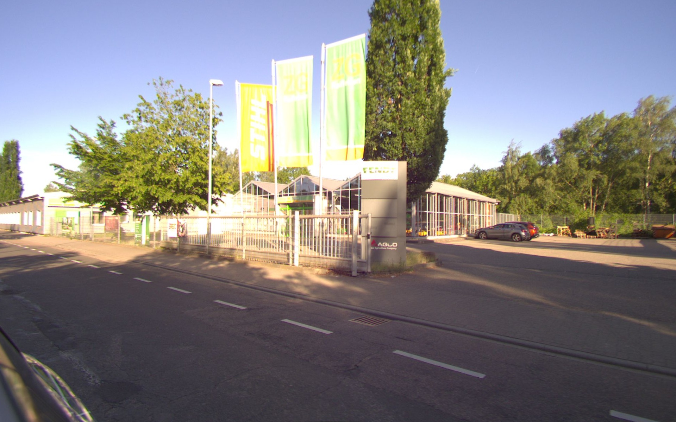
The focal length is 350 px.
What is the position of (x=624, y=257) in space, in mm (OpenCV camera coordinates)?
(12390, 1960, 14922)

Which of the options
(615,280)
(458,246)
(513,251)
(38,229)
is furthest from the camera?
(38,229)

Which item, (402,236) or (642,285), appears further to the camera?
(402,236)

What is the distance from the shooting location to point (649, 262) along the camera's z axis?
12.8 meters

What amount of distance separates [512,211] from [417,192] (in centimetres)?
4341

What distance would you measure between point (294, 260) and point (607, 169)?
5916 centimetres

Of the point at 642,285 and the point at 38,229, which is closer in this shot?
the point at 642,285

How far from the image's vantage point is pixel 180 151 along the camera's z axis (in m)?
15.8

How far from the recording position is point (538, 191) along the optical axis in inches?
1943

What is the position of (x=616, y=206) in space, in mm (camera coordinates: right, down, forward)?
(37672, -362, 46670)

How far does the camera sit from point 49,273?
27.3 ft

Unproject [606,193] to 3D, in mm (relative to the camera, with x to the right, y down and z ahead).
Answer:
(36858, -2192, 47350)

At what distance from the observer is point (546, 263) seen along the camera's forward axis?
12.5 meters

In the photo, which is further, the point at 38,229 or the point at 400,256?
the point at 38,229

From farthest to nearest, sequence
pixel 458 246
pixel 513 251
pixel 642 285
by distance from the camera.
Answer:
pixel 458 246 → pixel 513 251 → pixel 642 285

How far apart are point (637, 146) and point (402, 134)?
47482mm

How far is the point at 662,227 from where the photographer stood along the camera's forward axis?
36.3 meters

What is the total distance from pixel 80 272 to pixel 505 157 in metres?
56.5

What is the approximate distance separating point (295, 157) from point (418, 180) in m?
4.28

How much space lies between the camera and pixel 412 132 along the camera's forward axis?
11820 mm

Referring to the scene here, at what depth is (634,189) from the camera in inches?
1799

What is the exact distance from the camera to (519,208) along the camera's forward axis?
54.3 m

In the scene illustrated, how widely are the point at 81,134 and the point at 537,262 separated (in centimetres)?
2528
